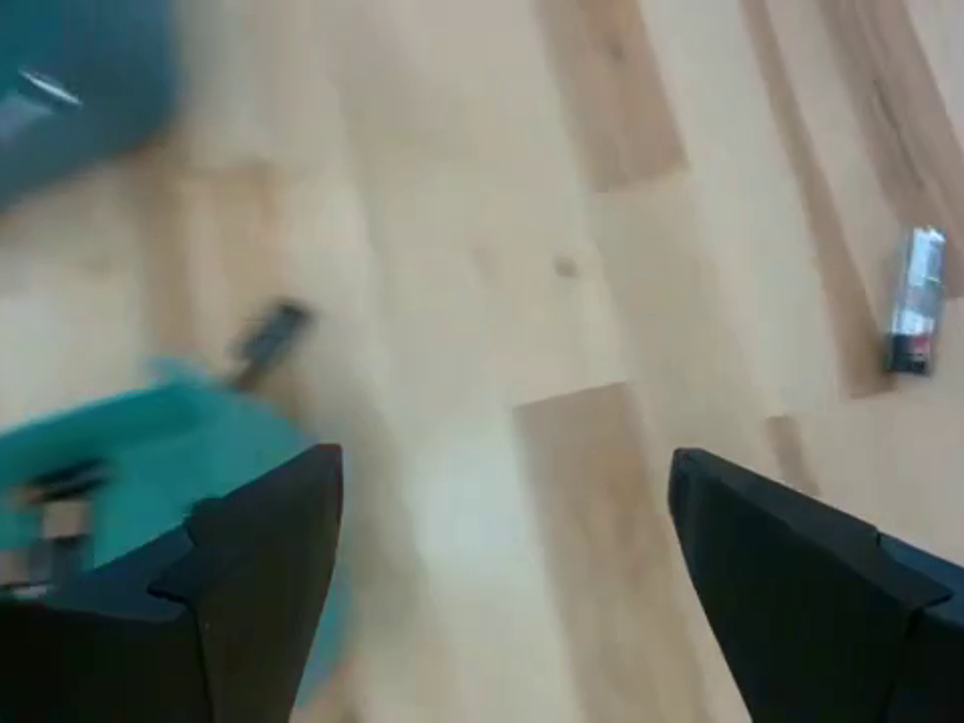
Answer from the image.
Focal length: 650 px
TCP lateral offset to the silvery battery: 14.9 cm to the right
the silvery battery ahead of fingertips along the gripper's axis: 12.0 cm
